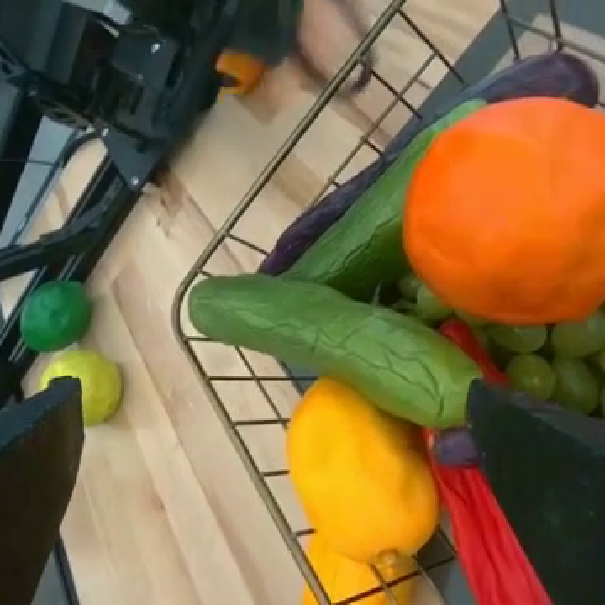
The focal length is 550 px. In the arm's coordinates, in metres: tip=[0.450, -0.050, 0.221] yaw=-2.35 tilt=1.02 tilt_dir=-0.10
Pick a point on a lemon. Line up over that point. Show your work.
Lemon: at (362, 471)
Where the gripper would land: (588, 464)
Gap right in the picture ~ -0.043 m
Gap up in the picture ~ -0.008 m
Picture right, in the arm's axes = (cos(yaw), sin(yaw)) = (cos(-2.35), sin(-2.35)) = (-0.703, -0.711)
Picture up, in the arm's axes = (-sin(yaw), cos(yaw)) = (0.711, -0.703)
Move = gap right * picture right + gap up * picture up = -0.043 * (-0.703, -0.711) + (-0.008) * (0.711, -0.703) = (0.025, 0.036) m
New position = tip + move = (0.450, -0.050) + (0.025, 0.036) = (0.475, -0.014) m
Length of the move = sqrt(0.025**2 + 0.036**2) = 0.044 m
Lined up before the move (within 0.02 m)? 0.044 >= 0.02, so no
